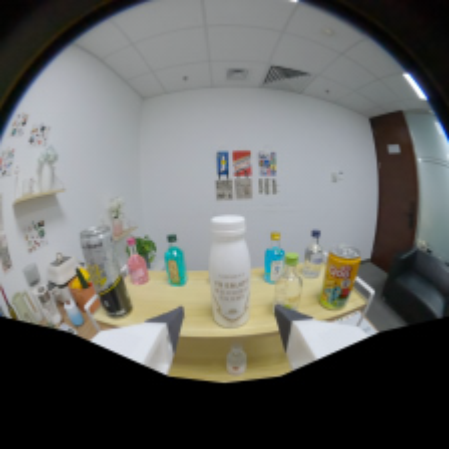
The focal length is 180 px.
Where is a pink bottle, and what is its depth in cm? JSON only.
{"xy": [137, 269], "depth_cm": 31.6}
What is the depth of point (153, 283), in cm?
33.2
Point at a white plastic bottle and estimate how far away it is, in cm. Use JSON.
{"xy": [229, 263], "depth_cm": 19.1}
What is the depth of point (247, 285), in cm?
20.6
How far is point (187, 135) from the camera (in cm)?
183.4
